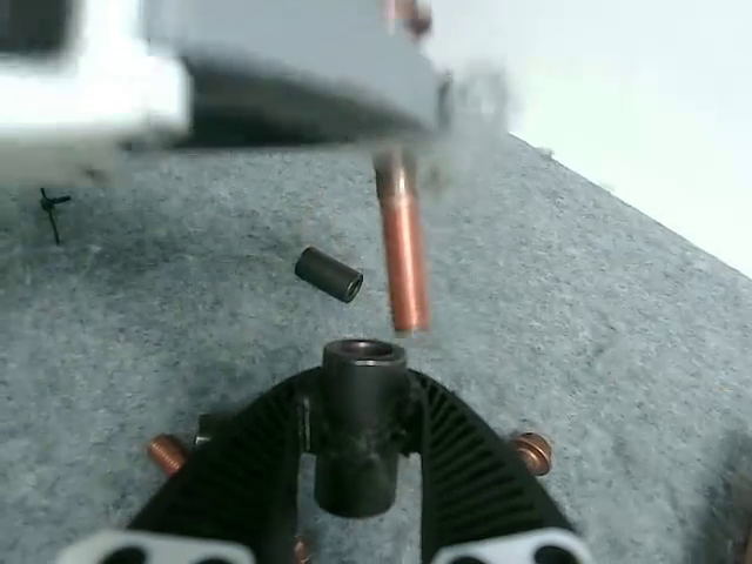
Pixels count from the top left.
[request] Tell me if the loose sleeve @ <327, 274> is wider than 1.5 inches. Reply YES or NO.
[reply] NO
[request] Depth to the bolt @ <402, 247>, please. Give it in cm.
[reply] 11.7
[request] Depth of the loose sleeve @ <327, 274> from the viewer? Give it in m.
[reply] 0.279
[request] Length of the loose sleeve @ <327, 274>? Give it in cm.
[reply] 3.6
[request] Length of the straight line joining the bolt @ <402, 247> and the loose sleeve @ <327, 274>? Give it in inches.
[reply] 6.6
